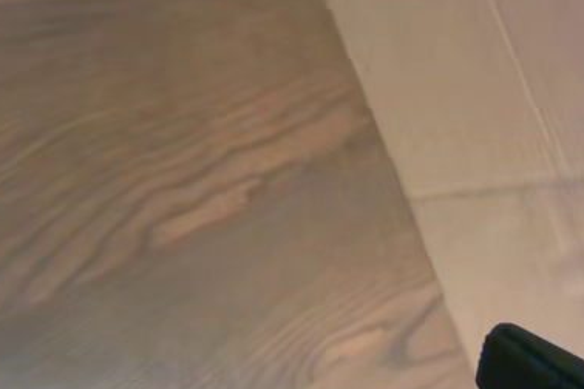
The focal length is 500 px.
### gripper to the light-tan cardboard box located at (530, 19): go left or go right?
right

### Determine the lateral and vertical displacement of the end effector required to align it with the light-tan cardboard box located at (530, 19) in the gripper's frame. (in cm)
22.1 cm right, 3.2 cm up

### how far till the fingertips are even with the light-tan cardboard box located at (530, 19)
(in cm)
30.8 cm

